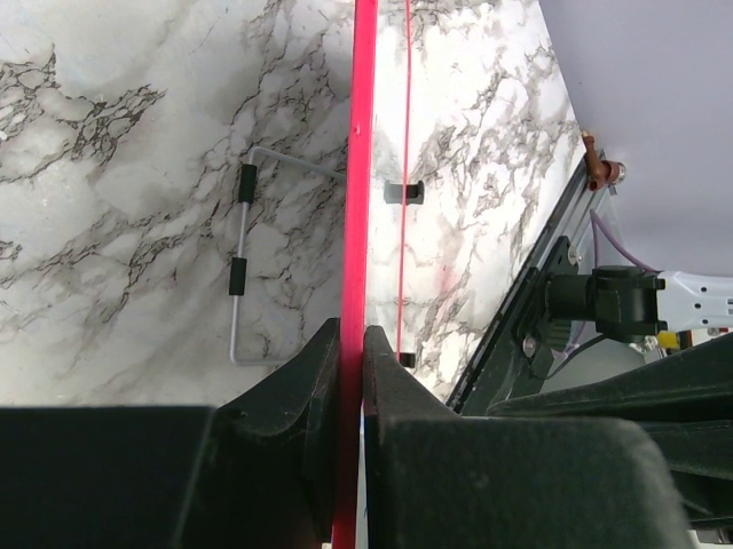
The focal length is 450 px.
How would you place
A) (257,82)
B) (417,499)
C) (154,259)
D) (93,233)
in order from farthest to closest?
(257,82) > (154,259) > (93,233) > (417,499)

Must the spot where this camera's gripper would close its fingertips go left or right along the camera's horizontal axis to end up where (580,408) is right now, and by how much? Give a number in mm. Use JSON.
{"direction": "right", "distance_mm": 82}

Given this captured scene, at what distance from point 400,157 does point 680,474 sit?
0.335 m

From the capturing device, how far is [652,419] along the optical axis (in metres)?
0.156

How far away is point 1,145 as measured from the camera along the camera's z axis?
22.4 cm

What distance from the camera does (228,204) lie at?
1.009 ft

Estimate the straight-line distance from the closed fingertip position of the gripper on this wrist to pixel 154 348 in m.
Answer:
0.179

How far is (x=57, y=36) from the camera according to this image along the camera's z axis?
24.0cm

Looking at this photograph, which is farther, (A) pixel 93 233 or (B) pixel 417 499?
(A) pixel 93 233

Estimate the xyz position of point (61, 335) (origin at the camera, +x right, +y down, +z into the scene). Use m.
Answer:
(-0.167, 0.030, 0.241)

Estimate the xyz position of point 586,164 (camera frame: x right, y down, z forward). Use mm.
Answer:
(357, -190, 731)

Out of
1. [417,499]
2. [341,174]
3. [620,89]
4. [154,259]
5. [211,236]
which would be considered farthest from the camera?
[620,89]

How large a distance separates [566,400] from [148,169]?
259mm

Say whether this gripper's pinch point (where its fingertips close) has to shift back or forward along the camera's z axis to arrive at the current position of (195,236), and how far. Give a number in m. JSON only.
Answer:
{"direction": "forward", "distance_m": 0.142}

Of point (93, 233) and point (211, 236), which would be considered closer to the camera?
point (93, 233)

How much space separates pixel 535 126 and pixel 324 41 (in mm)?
364

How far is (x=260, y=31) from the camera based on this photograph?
324 mm

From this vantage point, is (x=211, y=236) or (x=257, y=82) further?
(x=257, y=82)

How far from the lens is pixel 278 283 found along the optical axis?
1.100ft

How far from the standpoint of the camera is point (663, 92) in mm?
642

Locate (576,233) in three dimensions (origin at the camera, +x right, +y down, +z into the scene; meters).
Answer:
(0.326, -0.073, 0.702)

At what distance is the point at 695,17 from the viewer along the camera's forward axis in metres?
0.567

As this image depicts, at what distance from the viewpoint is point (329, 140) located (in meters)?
0.367

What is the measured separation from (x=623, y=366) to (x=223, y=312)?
31.52 inches

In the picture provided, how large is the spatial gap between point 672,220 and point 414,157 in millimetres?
587

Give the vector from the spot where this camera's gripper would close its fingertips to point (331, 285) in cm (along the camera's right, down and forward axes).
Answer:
(-2.5, -1.4, 22.0)

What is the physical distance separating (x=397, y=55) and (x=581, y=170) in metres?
0.429
